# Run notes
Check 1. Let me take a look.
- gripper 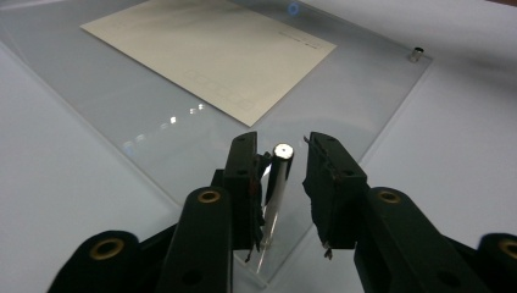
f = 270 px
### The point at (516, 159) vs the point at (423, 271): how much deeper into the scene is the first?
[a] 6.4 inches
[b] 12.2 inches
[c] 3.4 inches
[a]

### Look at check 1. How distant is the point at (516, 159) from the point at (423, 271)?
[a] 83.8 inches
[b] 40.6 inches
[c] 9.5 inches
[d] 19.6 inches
[c]

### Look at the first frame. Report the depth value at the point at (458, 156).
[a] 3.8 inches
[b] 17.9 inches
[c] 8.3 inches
[c]

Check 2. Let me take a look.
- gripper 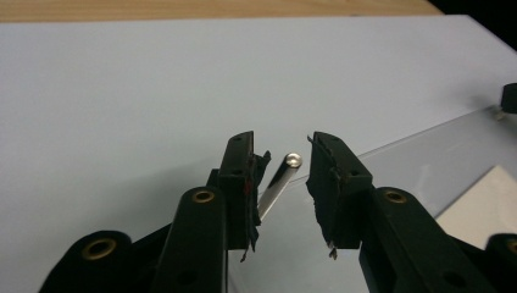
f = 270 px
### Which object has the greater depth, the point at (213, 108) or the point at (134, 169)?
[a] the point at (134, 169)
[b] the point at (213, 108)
[b]

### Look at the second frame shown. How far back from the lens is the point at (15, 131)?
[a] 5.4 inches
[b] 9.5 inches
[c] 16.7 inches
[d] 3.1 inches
[a]

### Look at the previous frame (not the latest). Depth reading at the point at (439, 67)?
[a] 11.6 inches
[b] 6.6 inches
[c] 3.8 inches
[a]

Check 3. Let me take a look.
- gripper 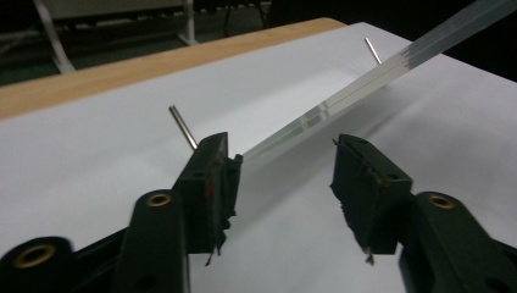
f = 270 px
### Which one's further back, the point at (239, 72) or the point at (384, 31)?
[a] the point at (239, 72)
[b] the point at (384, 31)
[b]

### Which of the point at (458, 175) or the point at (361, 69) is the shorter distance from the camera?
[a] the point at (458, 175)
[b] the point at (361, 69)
[a]

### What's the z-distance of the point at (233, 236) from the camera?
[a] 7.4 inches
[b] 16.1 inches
[a]

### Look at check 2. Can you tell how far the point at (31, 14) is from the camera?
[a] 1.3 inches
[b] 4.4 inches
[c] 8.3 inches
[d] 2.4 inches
[c]

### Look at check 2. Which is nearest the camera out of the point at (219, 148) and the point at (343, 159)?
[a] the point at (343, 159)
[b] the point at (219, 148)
[a]

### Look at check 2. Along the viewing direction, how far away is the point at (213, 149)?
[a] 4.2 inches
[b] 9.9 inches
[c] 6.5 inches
[c]

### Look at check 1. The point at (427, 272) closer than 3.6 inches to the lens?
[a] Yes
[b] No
[a]

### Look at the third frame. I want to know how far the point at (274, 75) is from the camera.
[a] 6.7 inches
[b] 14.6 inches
[b]

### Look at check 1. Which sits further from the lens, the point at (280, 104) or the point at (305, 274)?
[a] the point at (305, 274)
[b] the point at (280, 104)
[b]

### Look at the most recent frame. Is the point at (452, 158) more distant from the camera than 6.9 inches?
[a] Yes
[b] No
[a]

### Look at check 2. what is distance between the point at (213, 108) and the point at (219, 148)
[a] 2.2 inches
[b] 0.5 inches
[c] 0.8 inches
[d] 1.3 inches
[d]

